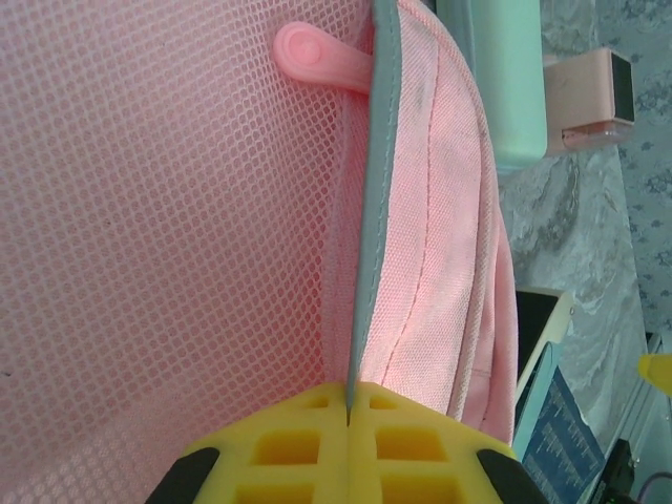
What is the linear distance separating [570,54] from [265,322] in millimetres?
462

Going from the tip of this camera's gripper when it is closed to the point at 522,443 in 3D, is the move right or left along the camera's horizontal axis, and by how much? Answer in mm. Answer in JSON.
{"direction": "right", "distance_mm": 131}

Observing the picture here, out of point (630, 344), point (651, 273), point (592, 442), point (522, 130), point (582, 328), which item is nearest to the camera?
point (522, 130)

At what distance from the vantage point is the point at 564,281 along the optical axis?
418mm

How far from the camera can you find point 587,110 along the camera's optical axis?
0.952ft

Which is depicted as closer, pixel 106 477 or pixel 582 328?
pixel 106 477

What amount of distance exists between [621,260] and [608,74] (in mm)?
331

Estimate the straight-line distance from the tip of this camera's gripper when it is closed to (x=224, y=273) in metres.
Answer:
0.049

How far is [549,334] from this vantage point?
0.308 metres

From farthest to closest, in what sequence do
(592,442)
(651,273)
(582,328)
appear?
(651,273) → (582,328) → (592,442)

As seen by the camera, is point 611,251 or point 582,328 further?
point 611,251

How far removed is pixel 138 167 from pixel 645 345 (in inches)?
28.36

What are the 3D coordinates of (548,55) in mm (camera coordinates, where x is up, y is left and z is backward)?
(190, -199, -392)

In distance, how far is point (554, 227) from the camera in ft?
1.321

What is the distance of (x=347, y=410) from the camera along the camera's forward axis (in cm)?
7.6

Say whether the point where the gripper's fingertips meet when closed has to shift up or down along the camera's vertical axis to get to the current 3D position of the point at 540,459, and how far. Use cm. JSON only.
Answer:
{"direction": "down", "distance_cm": 15.0}

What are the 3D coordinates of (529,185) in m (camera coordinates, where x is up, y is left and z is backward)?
(0.060, -0.169, -0.368)

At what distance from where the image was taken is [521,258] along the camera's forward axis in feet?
1.182

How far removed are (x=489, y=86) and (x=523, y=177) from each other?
0.448 feet

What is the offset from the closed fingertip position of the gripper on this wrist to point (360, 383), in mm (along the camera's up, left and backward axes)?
(7, -3, 6)

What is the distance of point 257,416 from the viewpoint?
7.4cm

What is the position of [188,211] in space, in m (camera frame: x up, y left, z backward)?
(0.011, 0.040, -0.109)

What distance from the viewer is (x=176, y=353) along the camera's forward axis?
0.359 feet

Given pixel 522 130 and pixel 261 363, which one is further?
pixel 522 130

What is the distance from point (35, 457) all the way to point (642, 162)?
0.696 meters

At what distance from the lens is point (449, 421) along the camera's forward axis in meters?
0.072

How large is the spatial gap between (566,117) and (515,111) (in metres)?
0.069
